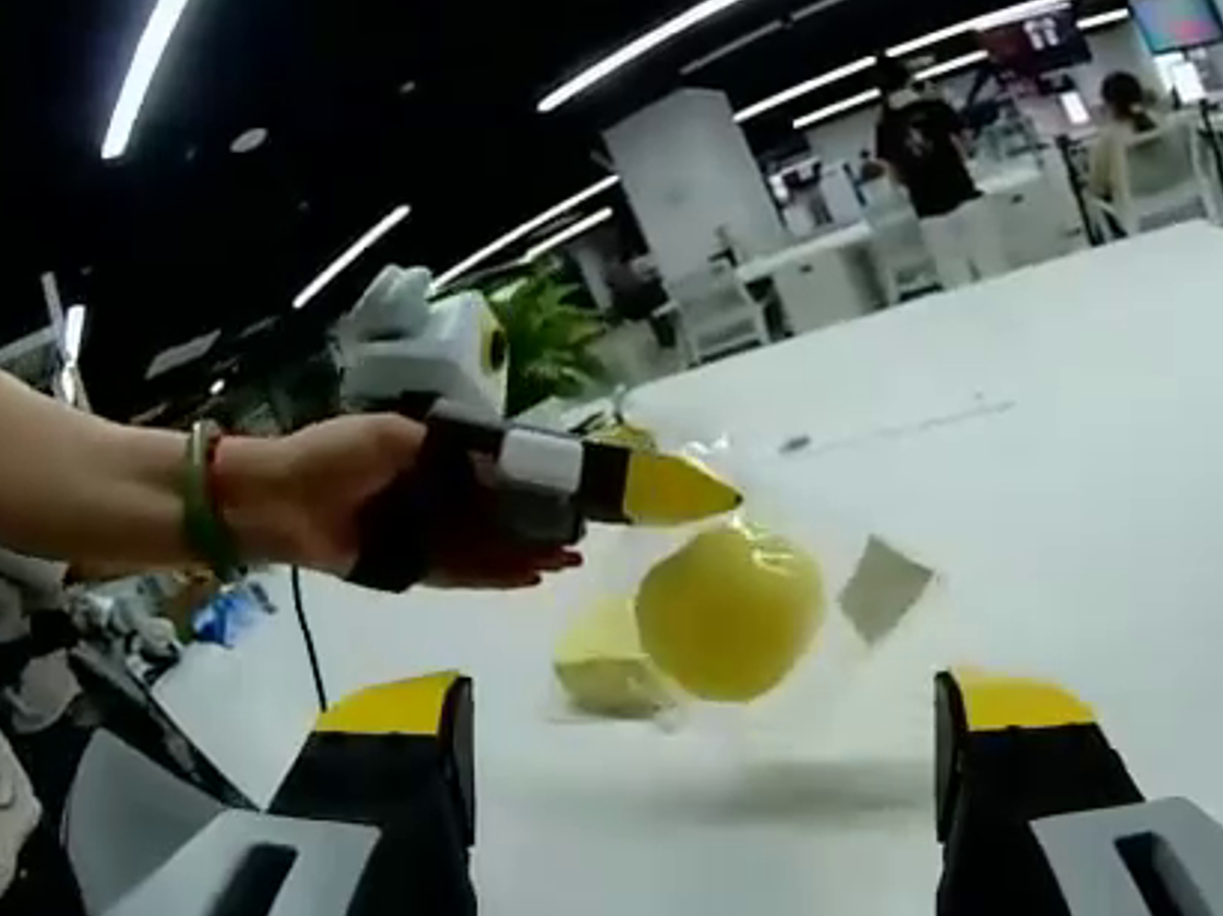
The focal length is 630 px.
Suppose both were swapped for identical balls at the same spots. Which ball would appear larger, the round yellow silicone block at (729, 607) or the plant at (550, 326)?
the round yellow silicone block
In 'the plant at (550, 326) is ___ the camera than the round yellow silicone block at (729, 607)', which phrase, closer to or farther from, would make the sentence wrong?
closer to
